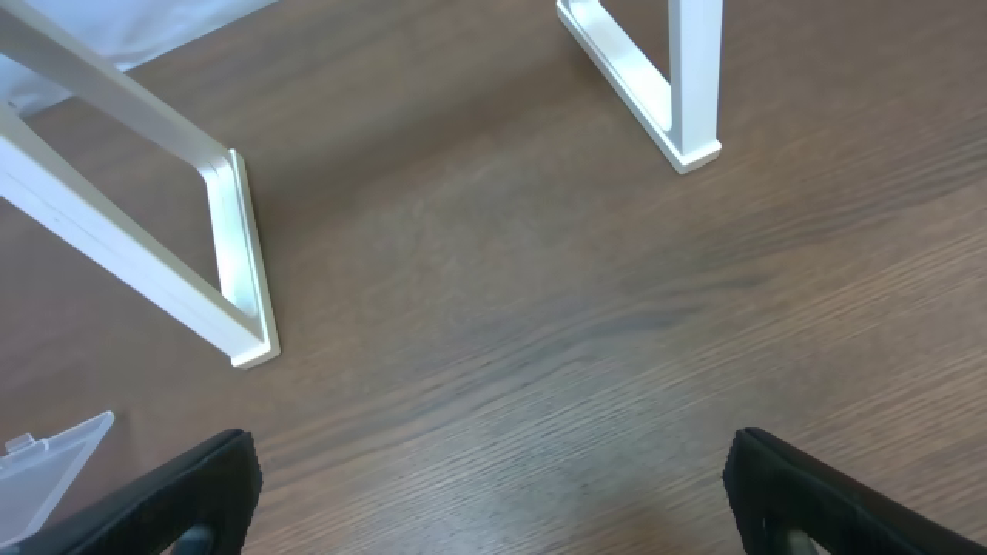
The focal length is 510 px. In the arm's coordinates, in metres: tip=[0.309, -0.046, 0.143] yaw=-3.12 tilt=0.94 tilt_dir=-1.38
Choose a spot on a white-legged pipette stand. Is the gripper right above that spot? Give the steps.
White-legged pipette stand: at (232, 264)
Going straight down, the gripper lands at: (563, 481)
Gap right in the image ≈ -0.202 m
Gap up in the image ≈ 0.123 m
Image right, in the arm's axes = (cos(yaw), sin(yaw)) = (cos(-3.12), sin(-3.12)) = (-1.000, -0.022)
Image up, in the arm's axes = (-sin(yaw), cos(yaw)) = (0.022, -1.000)
Move = gap right × image right + gap up × image up = -0.202 × (-1.000, -0.022) + 0.123 × (0.022, -1.000) = (0.205, -0.119) m
Goal = tip + move = (0.309, -0.046) + (0.205, -0.119) = (0.514, -0.165) m
Distance to move = √(0.205² + (-0.119)²) = 0.237 m
Lined up (within 0.02 m)? 0.237 ≥ 0.02, so no
